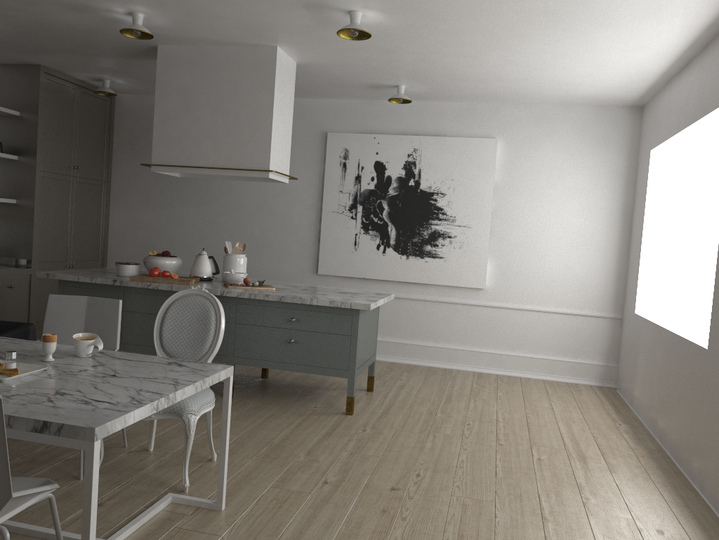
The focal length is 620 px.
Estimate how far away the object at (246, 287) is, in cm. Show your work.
Endpoints: (223, 284), (275, 288)
Real size ≈ 35.5 cm
Size in pixels = √((275 - 223)² + (288 - 284)²) = 52 px
Distance = focal length · real size / size in pixels = 620 · 35.5 / 52 = 423.3 cm
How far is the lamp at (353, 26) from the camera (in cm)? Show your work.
Endpoints: (336, 33), (370, 34)
Real size ≈ 19.2 cm
Size in pixels = √((370 - 336)² + (34 - 33)²) = 34 px
Distance = focal length · real size / size in pixels = 620 · 19.2 / 34 = 350.1 cm
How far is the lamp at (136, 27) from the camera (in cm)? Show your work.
Endpoints: (119, 32), (150, 32)
Real size ≈ 18.9 cm
Size in pixels = 150 - 119 = 31 px
Distance = focal length · real size / size in pixels = 620 · 18.9 / 31 = 378.0 cm
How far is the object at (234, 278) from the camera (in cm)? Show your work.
Endpoints: (221, 275), (246, 276)
Real size ≈ 18.4 cm
Size in pixels = √((246 - 221)² + (276 - 275)²) = 25 px
Distance = focal length · real size / size in pixels = 620 · 18.4 / 25 = 456.3 cm
